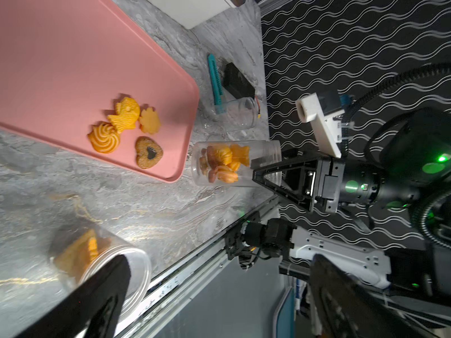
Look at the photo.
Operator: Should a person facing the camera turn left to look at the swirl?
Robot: no
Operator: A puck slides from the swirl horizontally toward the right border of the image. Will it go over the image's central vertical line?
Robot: yes
